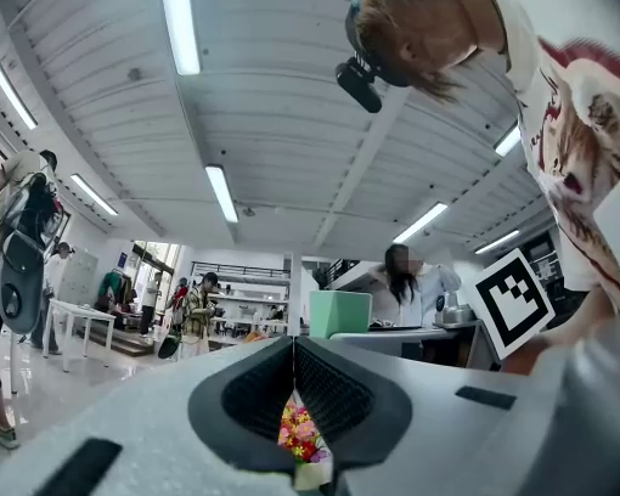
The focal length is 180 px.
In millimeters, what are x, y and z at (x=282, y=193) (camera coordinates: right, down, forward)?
(-426, -862, 2815)

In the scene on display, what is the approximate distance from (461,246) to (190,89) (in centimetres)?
627.2

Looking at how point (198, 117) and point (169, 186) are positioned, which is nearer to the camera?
point (198, 117)

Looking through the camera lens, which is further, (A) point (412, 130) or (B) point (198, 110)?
(A) point (412, 130)

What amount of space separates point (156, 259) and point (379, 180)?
6.473 metres

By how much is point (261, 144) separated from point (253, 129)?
0.216 meters

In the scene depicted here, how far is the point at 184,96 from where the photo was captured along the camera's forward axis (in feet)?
3.839

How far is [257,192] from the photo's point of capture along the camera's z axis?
2.770m

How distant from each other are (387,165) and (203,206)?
122.35 inches

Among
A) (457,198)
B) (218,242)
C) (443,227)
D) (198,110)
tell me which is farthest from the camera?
(218,242)

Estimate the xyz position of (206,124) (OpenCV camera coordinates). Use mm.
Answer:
(-1129, -1389, 1623)

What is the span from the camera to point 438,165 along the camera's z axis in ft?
7.149

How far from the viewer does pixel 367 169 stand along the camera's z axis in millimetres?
2356

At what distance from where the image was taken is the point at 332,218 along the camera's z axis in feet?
10.533

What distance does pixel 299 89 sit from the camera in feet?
4.585

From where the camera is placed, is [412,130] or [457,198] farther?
[457,198]

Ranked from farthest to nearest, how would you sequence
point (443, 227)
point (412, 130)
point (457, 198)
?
point (443, 227) > point (457, 198) > point (412, 130)

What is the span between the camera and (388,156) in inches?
83.73

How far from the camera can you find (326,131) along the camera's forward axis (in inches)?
72.66

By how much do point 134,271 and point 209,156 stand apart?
5497 mm

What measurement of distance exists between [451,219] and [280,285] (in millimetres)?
3806

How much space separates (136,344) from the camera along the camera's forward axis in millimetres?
2558

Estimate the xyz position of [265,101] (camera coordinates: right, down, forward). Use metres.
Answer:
(-0.409, -1.449, 1.488)
